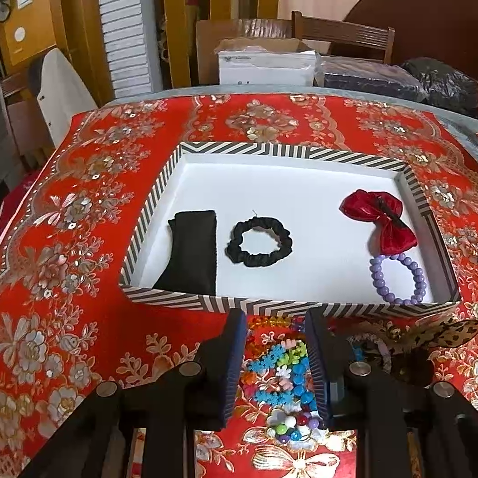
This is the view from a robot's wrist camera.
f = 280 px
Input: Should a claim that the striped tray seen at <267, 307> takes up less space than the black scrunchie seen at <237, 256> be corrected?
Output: yes
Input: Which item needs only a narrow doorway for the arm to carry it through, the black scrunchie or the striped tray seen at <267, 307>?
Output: the black scrunchie
